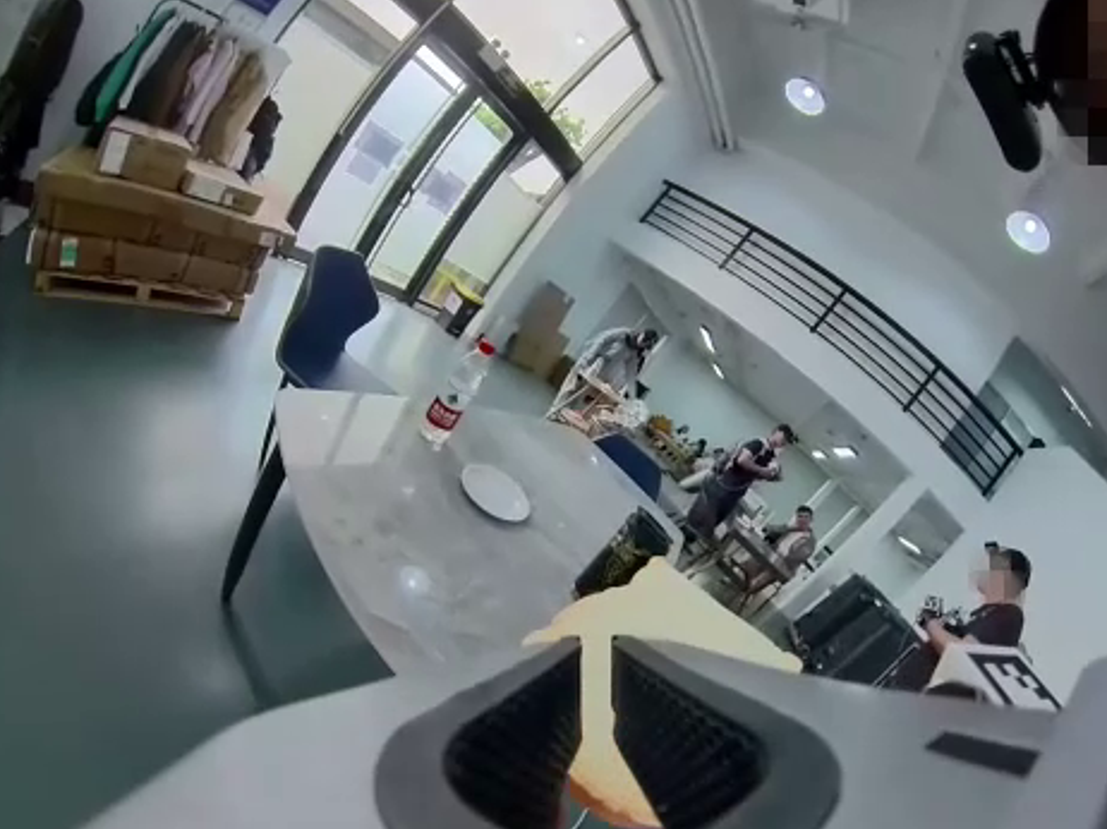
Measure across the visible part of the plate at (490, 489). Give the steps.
Actual span ≈ 15.3 cm
Edges: (469, 465), (523, 519)
Apparent span = √((523 - 469)² + (519 - 465)²) = 76 px
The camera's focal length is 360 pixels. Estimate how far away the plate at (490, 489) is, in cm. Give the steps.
Distance = focal length · actual span / apparent span = 360 · 15.3 / 76 = 72.5 cm
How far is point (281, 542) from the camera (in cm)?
99.7
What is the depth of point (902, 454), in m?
3.58
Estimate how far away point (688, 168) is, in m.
4.59
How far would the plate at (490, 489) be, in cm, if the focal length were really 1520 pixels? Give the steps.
Distance = focal length · actual span / apparent span = 1520 · 15.3 / 76 = 306.0 cm
